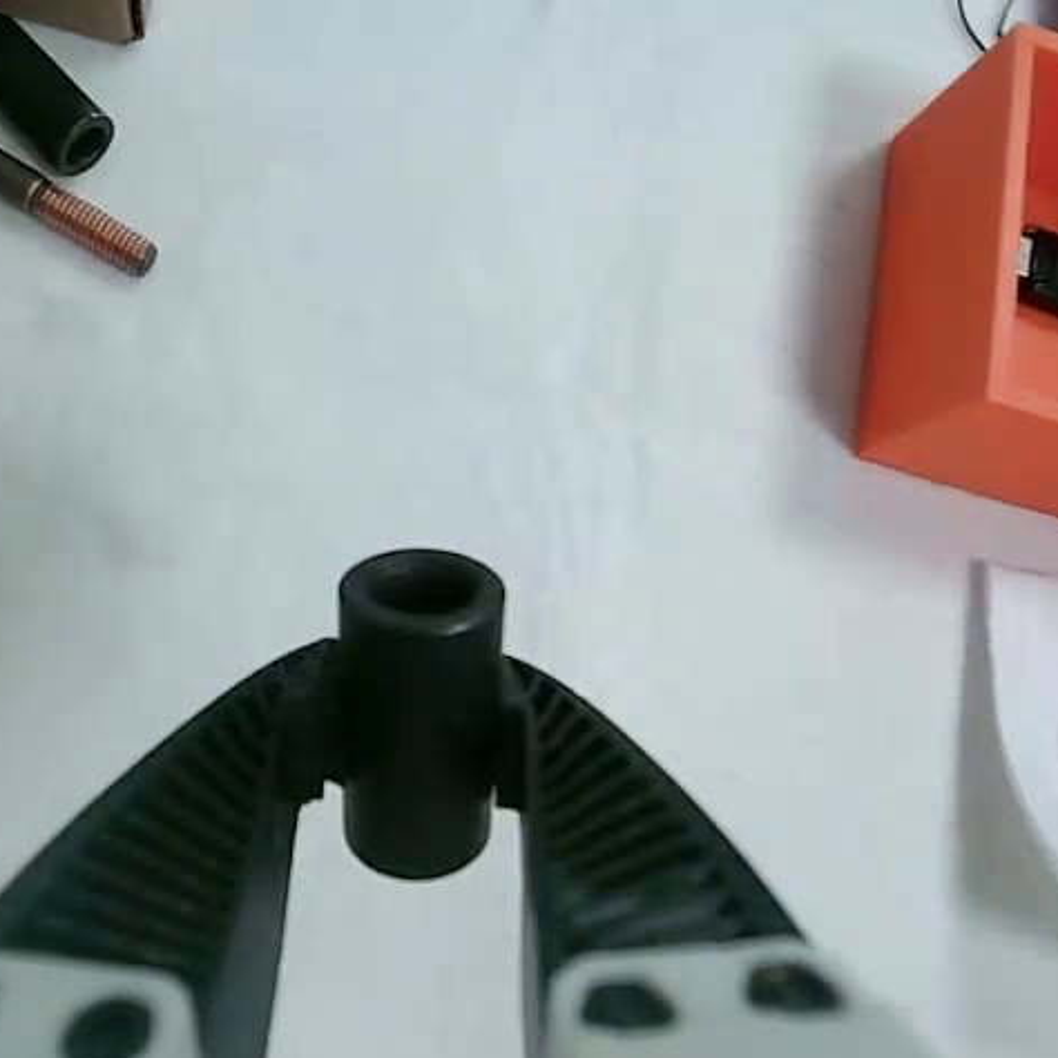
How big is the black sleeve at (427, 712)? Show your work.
True span ≈ 4.4 cm
Opposite edges: (427, 550), (427, 878)
Apparent span = 878 − 550 = 328 px
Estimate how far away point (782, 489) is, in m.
0.26
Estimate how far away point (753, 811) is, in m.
0.24
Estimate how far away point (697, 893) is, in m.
0.09
